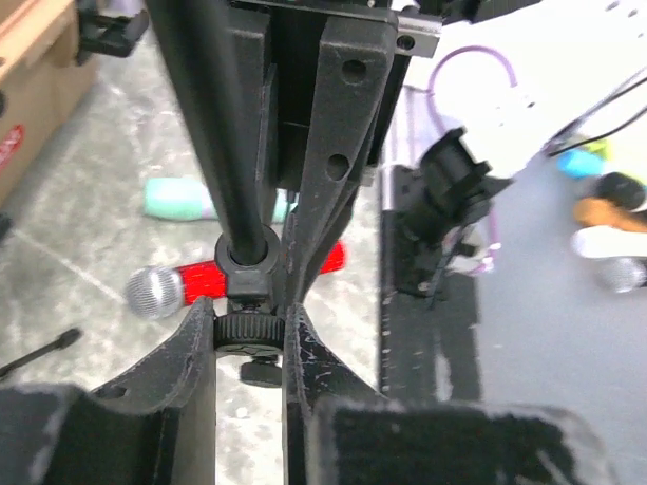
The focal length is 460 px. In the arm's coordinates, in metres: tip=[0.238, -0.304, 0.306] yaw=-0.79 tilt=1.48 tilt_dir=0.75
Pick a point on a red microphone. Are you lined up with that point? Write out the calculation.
Red microphone: pixel (164, 290)
Where the gripper would land if it went straight down: (257, 309)
Offset right in the picture ≈ -0.036 m
Offset up in the picture ≈ 0.131 m
Picture right, in the arm's axes = (cos(yaw), sin(yaw)) = (cos(-0.79), sin(-0.79)) = (0.704, -0.710)
Picture up, in the arm's axes = (-sin(yaw), cos(yaw)) = (0.710, 0.704)
Move = offset right × picture right + offset up × picture up = -0.036 × (0.704, -0.710) + 0.131 × (0.710, 0.704) = (0.068, 0.118) m
Target = tip + move = (0.238, -0.304) + (0.068, 0.118) = (0.306, -0.186) m
Length of the move = √(0.068² + 0.118²) = 0.136 m
Lined up (within 0.02 m)? 0.136 ≥ 0.02, so no
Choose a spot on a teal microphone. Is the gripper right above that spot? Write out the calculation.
Teal microphone: pixel (176, 196)
Where the gripper would land if it went straight down: (257, 309)
Offset right in the picture ≈ -0.039 m
Offset up in the picture ≈ 0.244 m
Picture right, in the arm's axes = (cos(yaw), sin(yaw)) = (cos(-0.79), sin(-0.79)) = (0.704, -0.710)
Picture up, in the arm's axes = (-sin(yaw), cos(yaw)) = (0.710, 0.704)
Move = offset right × picture right + offset up × picture up = -0.039 × (0.704, -0.710) + 0.244 × (0.710, 0.704) = (0.146, 0.199) m
Target = tip + move = (0.238, -0.304) + (0.146, 0.199) = (0.384, -0.105) m
Length of the move = √(0.146² + 0.199²) = 0.247 m
Lined up (within 0.02 m)? 0.247 ≥ 0.02, so no
